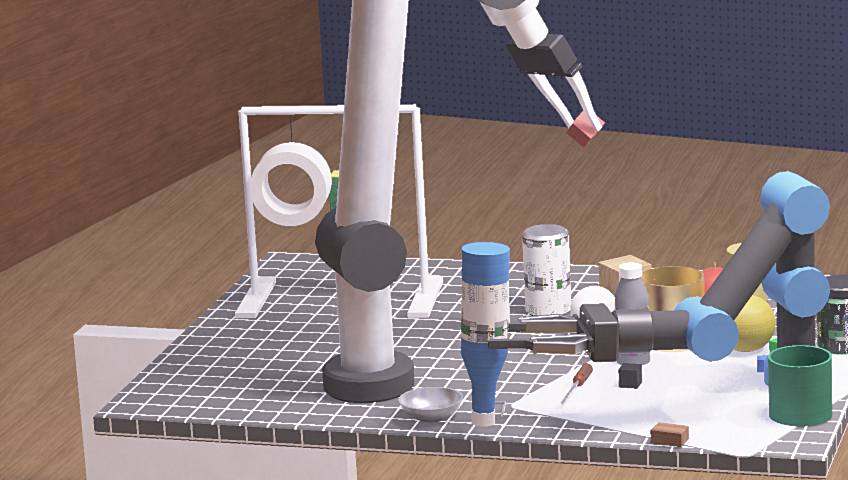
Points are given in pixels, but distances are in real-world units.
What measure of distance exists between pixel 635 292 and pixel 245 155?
652mm

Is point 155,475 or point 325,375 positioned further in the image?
point 155,475

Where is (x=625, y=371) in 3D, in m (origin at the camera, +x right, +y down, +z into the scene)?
(0.267, 0.174, 3.945)

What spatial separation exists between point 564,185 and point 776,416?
3.569 m

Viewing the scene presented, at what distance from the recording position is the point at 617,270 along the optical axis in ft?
13.963

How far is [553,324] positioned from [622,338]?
0.320 feet

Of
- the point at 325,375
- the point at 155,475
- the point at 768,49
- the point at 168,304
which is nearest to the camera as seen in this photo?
the point at 325,375

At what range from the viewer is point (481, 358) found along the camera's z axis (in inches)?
147.57

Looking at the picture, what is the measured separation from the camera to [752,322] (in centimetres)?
401.9

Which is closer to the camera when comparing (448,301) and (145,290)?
(448,301)

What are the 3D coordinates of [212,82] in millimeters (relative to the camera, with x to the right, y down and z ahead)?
(-545, -406, 7664)

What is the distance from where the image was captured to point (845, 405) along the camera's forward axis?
3.857 m

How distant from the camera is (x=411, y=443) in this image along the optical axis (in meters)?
3.841

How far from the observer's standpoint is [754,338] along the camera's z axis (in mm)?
4025

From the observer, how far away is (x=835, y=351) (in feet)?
13.214

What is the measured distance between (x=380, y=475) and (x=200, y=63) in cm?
223.8

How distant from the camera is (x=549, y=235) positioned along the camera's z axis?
4.209 m
